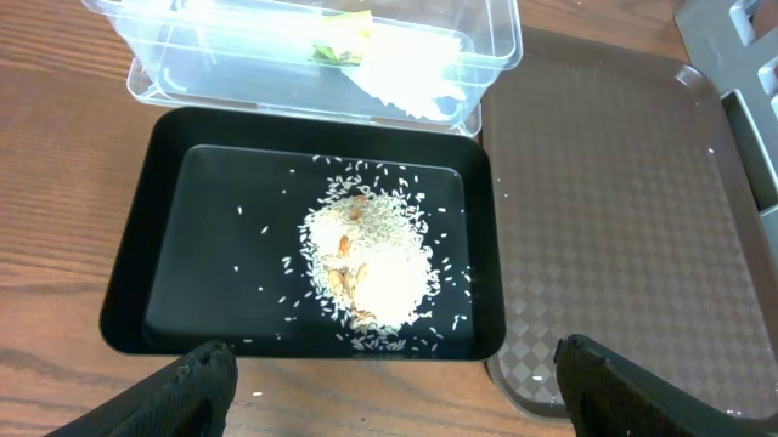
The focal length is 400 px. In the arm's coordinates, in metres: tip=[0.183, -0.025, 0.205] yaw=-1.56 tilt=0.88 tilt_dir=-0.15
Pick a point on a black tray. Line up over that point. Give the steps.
Black tray: pixel (185, 301)
Where the gripper would land: (332, 378)
Error right in the image: about -0.111 m
Error up in the image: about 0.051 m
Image right, in the arm's axes = (cos(yaw), sin(yaw)) = (cos(-1.56), sin(-1.56)) = (0.011, -1.000)
Image up, in the arm's axes = (-sin(yaw), cos(yaw)) = (1.000, 0.011)
Move = error right * image right + error up * image up = -0.111 * (0.011, -1.000) + 0.051 * (1.000, 0.011) = (0.050, 0.112) m
Target = tip + move = (0.183, -0.025) + (0.050, 0.112) = (0.233, 0.087) m
Distance to move = sqrt(0.050^2 + 0.112^2) = 0.123 m
Lined up to begin with (within 0.02 m)? 0.123 >= 0.02, so no
